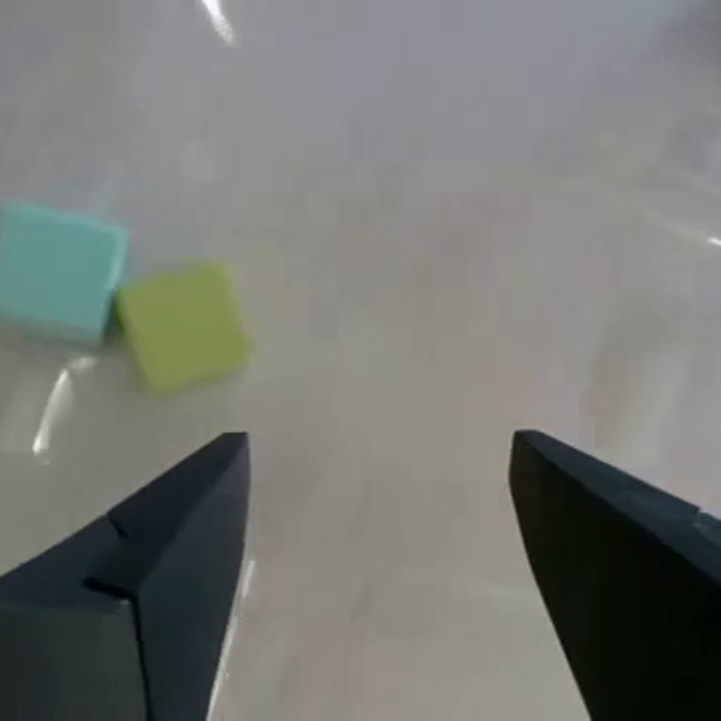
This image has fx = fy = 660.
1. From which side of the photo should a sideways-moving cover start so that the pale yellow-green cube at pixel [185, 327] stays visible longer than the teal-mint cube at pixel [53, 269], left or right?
left
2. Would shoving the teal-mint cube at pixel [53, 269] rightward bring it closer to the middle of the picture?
yes
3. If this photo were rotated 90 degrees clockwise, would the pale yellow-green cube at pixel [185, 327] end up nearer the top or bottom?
top
